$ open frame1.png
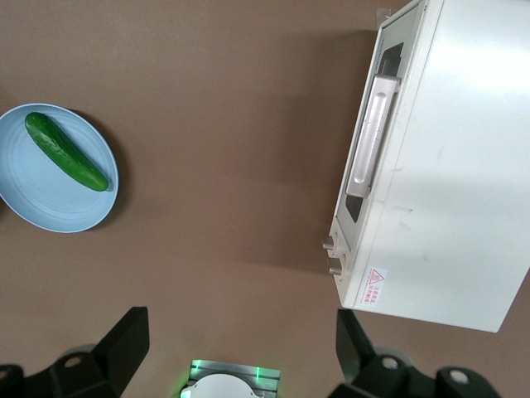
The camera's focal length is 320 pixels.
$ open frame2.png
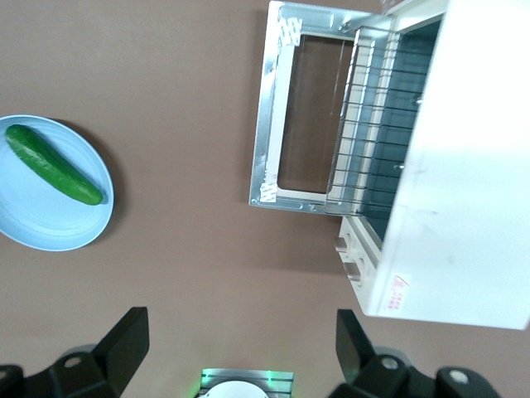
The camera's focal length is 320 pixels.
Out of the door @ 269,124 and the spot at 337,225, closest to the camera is the door @ 269,124.
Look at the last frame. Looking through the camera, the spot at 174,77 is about 47.4 cm away.
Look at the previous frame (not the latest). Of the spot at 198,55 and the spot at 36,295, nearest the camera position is the spot at 198,55.
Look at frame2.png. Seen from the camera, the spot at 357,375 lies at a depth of 9.2 cm.
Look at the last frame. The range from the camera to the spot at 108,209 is 52.3 cm.
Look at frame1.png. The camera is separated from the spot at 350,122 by 52.9 cm.
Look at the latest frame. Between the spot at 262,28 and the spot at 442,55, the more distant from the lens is the spot at 262,28.
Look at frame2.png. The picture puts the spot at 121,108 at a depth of 48.6 cm.
